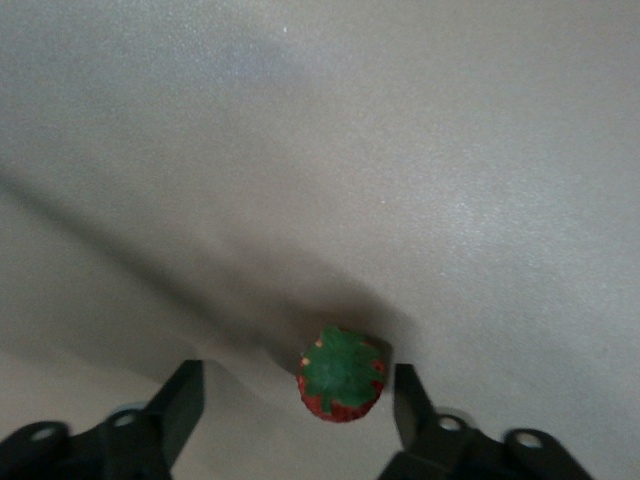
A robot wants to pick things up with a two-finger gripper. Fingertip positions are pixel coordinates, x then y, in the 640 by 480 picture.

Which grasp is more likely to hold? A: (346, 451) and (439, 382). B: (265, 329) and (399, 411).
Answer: B

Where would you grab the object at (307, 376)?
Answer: [[270, 374], [409, 355]]

